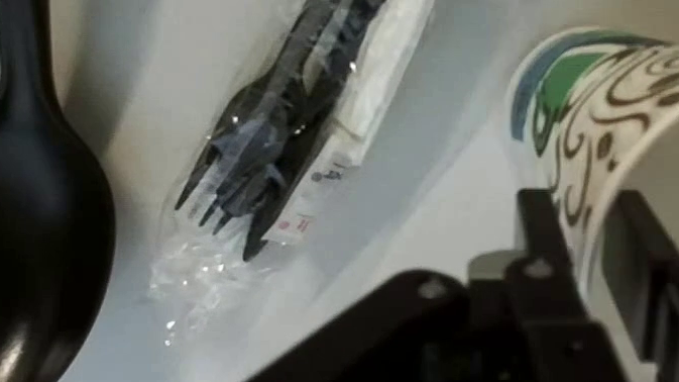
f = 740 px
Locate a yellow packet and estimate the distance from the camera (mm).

No yellow packet in view, so I can't say.

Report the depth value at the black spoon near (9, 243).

254 millimetres

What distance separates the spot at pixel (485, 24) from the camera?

249 millimetres

